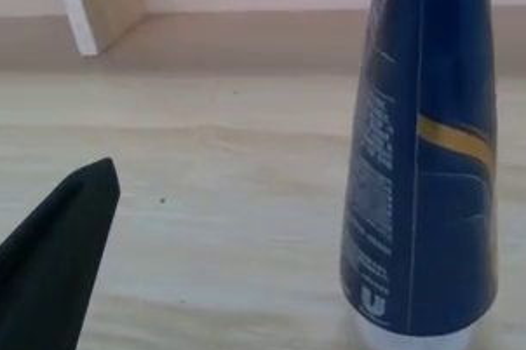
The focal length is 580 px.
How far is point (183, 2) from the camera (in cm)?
54.0
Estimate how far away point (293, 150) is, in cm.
33.0
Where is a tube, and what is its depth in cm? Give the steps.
Location: (427, 147)
Opposite edges: (352, 127), (497, 127)
Size in pixels = 497 - 352 = 145 px
Actual size ≈ 3.6 cm
Distance = focal length · actual size / size in pixels = 580 · 3.6 / 145 = 14.4 cm
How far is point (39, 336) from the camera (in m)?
0.087
